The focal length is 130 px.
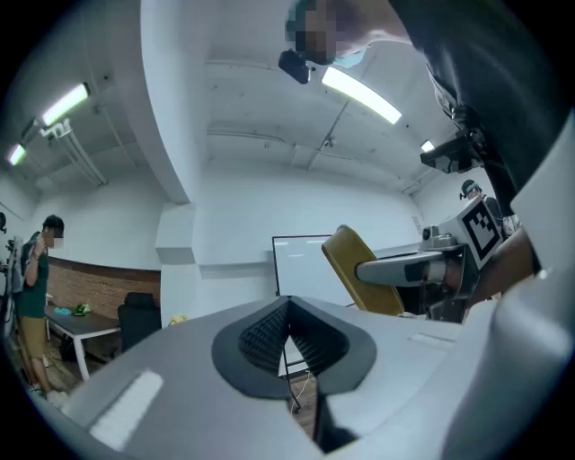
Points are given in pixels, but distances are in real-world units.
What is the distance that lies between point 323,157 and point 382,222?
1.638 metres

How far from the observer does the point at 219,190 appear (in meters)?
1.617

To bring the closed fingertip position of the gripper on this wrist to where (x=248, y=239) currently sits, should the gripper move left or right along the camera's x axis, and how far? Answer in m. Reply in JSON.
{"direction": "left", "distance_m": 0.449}

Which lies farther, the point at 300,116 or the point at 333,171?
the point at 333,171

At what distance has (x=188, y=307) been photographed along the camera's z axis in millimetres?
1042

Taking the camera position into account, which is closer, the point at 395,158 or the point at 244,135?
the point at 244,135

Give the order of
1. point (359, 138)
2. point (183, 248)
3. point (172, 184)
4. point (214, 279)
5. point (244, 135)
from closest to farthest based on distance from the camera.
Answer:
point (172, 184) → point (183, 248) → point (214, 279) → point (244, 135) → point (359, 138)

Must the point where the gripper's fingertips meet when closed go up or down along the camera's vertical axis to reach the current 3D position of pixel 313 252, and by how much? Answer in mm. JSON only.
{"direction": "down", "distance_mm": 177}

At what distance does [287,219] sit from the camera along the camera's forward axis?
1732mm

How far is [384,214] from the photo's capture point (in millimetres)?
2430

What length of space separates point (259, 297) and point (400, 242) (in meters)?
2.799

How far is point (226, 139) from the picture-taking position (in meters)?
1.569

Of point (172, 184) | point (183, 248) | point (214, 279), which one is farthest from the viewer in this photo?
point (214, 279)

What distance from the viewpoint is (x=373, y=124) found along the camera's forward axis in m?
1.505

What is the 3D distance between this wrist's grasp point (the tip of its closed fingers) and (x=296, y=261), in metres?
1.320

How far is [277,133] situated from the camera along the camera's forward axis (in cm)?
165.5

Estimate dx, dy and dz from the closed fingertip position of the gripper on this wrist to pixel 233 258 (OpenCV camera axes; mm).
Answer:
(-587, 233, 1266)

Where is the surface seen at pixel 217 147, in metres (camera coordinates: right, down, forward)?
(-1.002, -1.210, 1.650)

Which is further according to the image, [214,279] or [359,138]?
[359,138]

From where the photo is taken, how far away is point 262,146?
177.0cm

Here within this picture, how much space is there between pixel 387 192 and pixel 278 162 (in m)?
2.658

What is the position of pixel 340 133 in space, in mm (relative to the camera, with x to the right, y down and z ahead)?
(778, -1455, 1678)

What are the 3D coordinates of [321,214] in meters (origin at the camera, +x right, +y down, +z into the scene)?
(0.489, -0.251, 1.923)

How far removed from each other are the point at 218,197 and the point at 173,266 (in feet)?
3.145

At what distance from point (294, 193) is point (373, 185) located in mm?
2027

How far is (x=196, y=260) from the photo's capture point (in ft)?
4.053

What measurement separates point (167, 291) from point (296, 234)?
158.4 centimetres
